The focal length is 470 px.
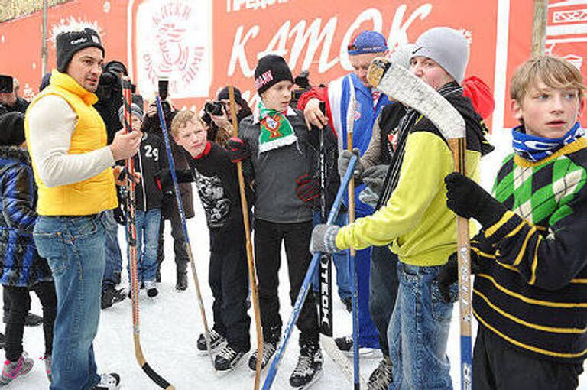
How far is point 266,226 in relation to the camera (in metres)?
2.76

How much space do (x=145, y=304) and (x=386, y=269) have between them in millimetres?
2386

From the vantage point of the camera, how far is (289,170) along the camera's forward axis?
2.67m

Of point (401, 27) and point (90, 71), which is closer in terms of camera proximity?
point (90, 71)

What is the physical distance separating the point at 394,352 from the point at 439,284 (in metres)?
0.51

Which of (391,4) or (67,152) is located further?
(391,4)

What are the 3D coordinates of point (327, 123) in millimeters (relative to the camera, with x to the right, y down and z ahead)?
(189, -397, 2588)

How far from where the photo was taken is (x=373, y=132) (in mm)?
2654

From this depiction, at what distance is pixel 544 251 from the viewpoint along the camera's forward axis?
1225 mm

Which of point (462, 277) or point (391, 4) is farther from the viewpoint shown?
point (391, 4)

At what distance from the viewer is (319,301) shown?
2.70 metres

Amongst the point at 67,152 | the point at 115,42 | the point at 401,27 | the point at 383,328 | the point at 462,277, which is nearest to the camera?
the point at 462,277

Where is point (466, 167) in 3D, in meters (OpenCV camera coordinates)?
(0.60, -0.10, 1.62)

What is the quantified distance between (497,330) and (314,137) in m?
1.52

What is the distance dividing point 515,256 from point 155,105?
271cm

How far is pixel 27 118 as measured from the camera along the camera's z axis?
6.84 ft

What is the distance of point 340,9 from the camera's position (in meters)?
6.50

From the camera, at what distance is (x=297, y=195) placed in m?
2.67

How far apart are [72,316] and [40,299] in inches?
28.1

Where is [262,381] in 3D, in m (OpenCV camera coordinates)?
(-0.18, 1.10, 2.77)

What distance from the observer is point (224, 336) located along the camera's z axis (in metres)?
3.17

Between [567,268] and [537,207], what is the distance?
0.64 ft

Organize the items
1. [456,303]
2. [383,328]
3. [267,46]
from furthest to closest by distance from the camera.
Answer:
[267,46] → [456,303] → [383,328]
